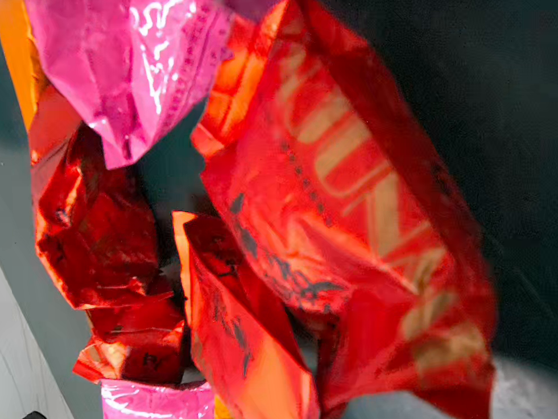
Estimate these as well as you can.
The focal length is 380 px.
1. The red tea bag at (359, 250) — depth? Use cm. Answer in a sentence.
The camera is separated from the red tea bag at (359, 250) by 6.7 cm.
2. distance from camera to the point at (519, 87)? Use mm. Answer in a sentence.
The distance from the camera to the point at (519, 87) is 74 mm.
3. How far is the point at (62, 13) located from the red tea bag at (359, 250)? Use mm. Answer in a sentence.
Measured in 3D, the distance from the point at (62, 13) to the red tea bag at (359, 250) is 76 mm.
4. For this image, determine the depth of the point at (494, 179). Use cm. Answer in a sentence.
The depth of the point at (494, 179) is 8.0 cm.
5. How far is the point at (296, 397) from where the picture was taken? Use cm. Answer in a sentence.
The point at (296, 397) appears at a camera distance of 8.2 cm.
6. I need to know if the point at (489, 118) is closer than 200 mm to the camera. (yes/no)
Yes.
